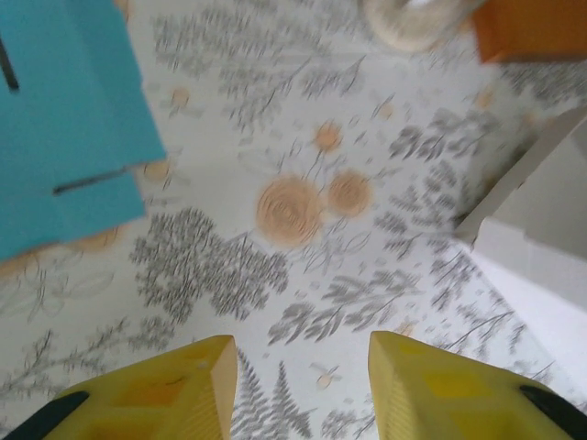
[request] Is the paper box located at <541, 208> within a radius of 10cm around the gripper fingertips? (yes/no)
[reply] no
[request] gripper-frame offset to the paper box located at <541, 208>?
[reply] 16.7cm to the right, 2.8cm down and 15.5cm forward
